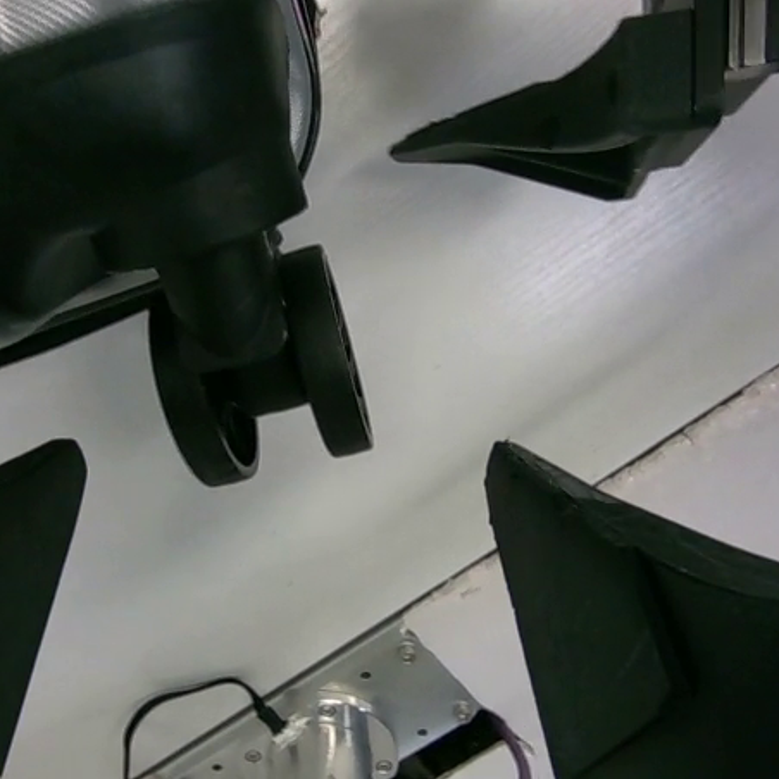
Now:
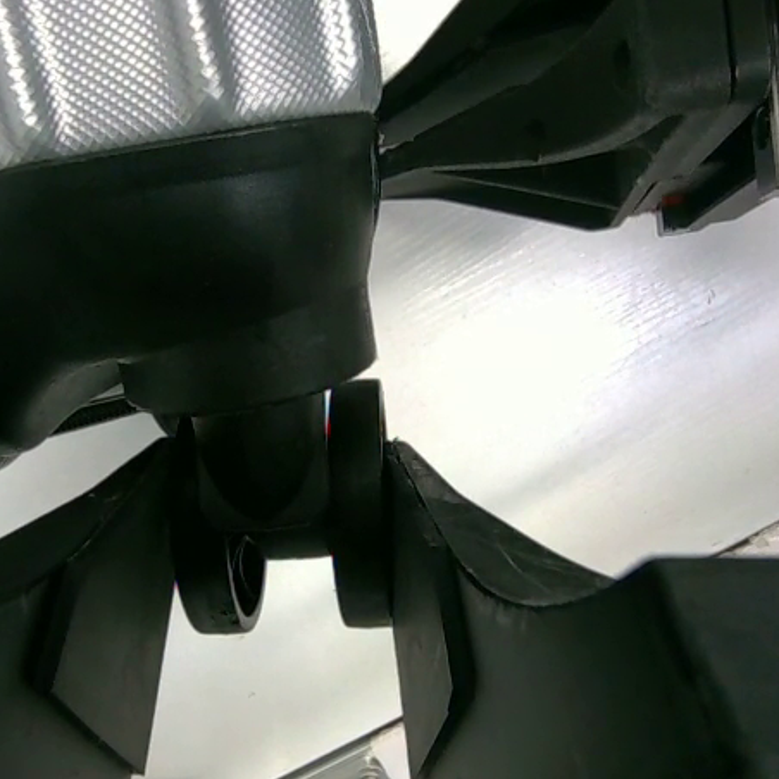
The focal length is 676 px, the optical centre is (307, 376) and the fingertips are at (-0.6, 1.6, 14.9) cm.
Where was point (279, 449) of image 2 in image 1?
[236, 292]
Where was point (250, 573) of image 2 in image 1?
[242, 432]
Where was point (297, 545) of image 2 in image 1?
[277, 397]
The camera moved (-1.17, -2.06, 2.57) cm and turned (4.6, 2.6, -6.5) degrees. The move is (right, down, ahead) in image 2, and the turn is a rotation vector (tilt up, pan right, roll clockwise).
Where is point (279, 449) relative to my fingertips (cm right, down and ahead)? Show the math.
In image 1: (236, 292)
Lens distortion: small
Without the rotation = (236, 292) rotated by (-4.6, -2.6, 6.5) degrees = (212, 337)
Parallax in y = 337 - 449 = -112 px
Pixels from centre = 337 - 376 = -39 px
Depth = (focal length * move down - pixels from centre * move ahead) / parallax = (676 * (-2.06) - (-39) * 2.57) / (-112) = (-1392.56 - (-100.23)) / (-112) = -1292.33 / (-112) = 11.5 cm
Right of the camera = (x - centre x) * depth / focal length = (279 - 307) * 11.5 / 676 = -0.5 cm
Down from the camera = (y - centre y) * depth / focal length = (449 - 376) * 11.5 / 676 = 1.2 cm
Offset = (right, down, depth) - fingertips = (-0.5, 1.2, 11.5) - (-0.6, 1.6, 14.9) = (0.1, -0.4, -3.4) cm
Would closing now pinch that exact spot? no
